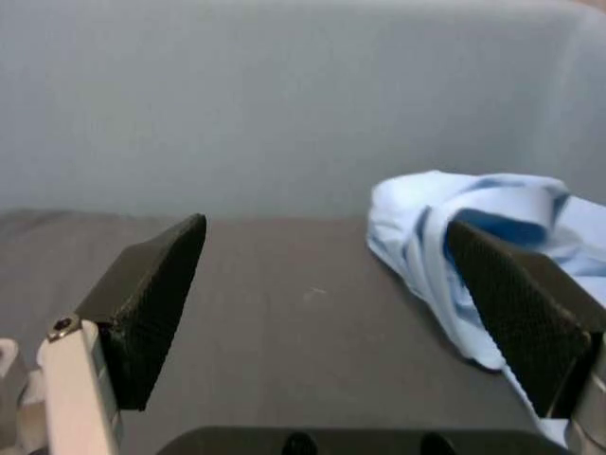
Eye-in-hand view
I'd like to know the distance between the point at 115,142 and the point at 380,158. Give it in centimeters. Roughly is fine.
Roughly 56 cm.

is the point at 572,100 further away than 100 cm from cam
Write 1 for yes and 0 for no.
0

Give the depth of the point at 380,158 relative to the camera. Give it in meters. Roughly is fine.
Depth: 0.68 m.

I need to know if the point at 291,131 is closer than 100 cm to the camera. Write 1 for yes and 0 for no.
1

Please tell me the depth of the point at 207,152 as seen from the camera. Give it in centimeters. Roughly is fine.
The point at 207,152 sits about 65 cm away.

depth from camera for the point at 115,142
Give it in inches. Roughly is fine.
25 in.

